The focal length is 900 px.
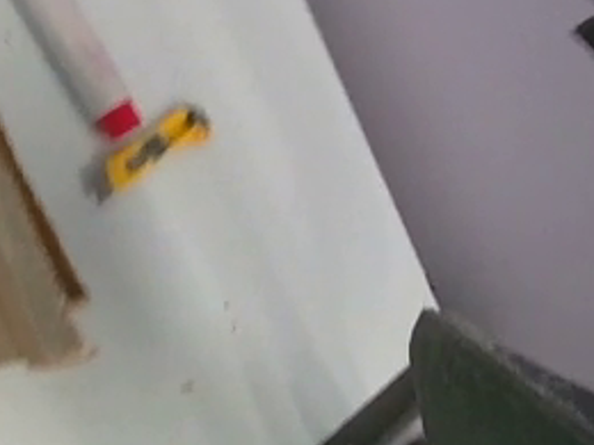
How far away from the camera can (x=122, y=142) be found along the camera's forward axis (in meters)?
0.62

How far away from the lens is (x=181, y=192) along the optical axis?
2.143 feet

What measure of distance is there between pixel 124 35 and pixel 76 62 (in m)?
0.07

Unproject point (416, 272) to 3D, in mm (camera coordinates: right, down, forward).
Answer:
(113, 51, 907)

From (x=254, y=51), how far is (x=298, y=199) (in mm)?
141

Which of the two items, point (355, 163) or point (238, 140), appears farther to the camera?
point (355, 163)

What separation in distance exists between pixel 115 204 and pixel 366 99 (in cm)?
42.3

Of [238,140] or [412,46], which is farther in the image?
[412,46]

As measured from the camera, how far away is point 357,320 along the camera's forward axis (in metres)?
0.79

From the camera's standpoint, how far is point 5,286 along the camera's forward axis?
31.0 centimetres

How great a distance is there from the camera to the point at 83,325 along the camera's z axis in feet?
1.76

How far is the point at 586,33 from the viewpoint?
1.675 feet

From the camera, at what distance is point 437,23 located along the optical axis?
90.3 cm

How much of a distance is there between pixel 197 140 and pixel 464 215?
360mm

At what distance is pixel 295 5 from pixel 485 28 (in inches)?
7.17

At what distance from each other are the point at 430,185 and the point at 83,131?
17.80 inches

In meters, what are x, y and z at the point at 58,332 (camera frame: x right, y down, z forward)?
(-0.086, 0.040, 0.309)

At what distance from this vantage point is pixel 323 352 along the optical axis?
735mm

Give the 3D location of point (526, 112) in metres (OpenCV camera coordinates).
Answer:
(0.213, -0.104, 0.888)

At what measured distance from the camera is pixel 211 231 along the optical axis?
667mm
